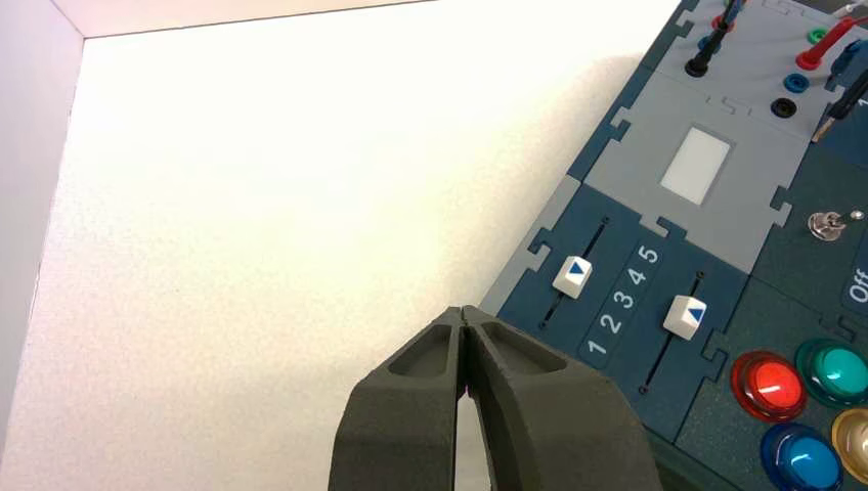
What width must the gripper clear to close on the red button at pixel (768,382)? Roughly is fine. 3 centimeters.
